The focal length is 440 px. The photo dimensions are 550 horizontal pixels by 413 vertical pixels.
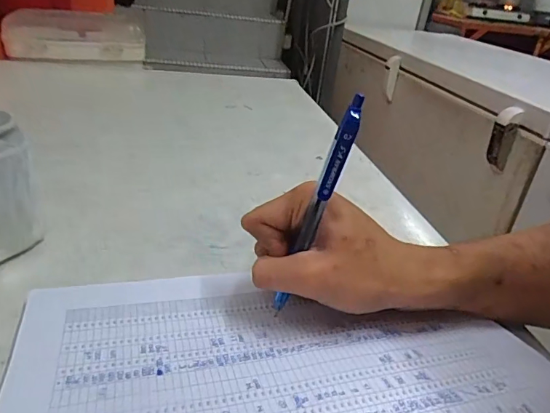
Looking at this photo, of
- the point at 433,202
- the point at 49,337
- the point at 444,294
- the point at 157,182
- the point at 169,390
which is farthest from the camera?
the point at 433,202

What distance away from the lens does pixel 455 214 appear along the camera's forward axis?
1245 mm

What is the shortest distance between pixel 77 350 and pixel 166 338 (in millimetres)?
47

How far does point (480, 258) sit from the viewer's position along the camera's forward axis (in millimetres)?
282

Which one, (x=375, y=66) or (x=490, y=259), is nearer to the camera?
(x=490, y=259)

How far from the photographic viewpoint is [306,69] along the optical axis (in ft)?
6.600

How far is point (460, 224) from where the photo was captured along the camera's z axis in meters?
1.237

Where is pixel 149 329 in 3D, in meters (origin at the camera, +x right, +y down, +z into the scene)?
(-0.075, 0.073, 0.261)

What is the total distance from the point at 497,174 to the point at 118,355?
1067 millimetres

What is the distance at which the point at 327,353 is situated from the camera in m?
0.255

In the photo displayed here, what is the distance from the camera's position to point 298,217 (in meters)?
0.265

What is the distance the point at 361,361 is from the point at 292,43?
88.56 inches

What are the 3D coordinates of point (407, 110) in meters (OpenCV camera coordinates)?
(0.574, -0.416, 1.899)

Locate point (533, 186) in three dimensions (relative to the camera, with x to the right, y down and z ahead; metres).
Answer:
(0.541, -0.042, 0.914)

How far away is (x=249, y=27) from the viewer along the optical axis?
2321 mm

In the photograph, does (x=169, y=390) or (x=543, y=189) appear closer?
(x=169, y=390)

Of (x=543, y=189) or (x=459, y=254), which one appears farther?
(x=543, y=189)

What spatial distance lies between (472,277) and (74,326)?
24.3cm

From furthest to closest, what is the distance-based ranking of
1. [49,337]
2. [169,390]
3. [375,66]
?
[375,66]
[49,337]
[169,390]

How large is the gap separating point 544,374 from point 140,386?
22.4 cm

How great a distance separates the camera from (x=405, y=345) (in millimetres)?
266

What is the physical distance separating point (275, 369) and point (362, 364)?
50 mm

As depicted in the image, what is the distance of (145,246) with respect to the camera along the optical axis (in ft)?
1.120
